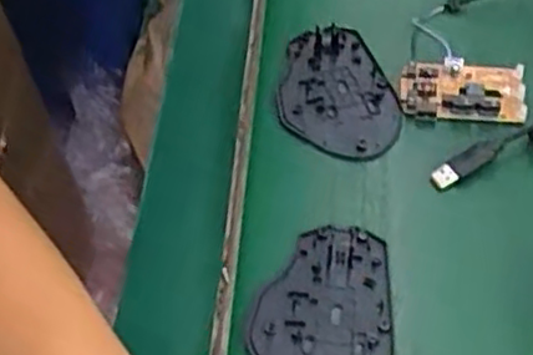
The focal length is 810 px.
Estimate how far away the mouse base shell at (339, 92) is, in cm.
51.5
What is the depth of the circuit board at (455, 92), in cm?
51.4
